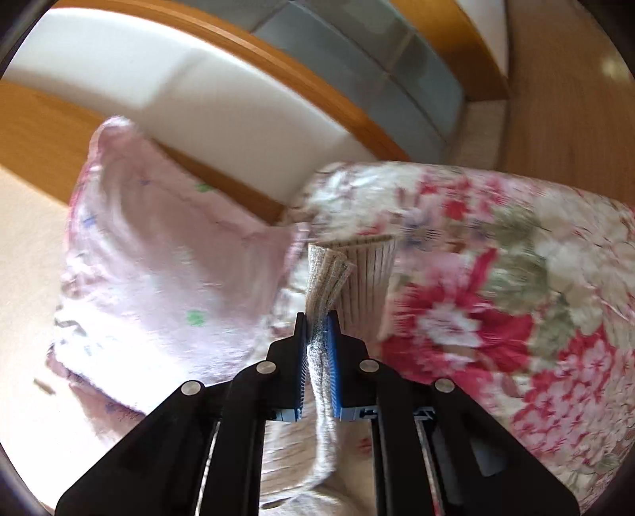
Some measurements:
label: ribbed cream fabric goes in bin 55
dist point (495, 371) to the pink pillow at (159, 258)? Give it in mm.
Around 324mm
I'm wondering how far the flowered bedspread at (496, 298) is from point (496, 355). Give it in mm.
Around 36mm
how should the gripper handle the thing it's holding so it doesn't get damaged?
grip it gently and lift slowly so the soft fabric doesn't snag or stretch.
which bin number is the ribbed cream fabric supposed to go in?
bin 55
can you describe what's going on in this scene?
a black two-fingered gripper is pinching a ribbed, cream-colored piece of fabric. a pale pink pillow lies to the left and a floral fabric with big pink and red flowers is on the right. behind them there's a curved wood-trimmed panel and some wooden flooring.
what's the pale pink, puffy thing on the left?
a pillow or cushion
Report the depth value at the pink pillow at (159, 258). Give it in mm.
Around 240mm
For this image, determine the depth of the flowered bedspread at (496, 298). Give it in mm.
Around 122mm
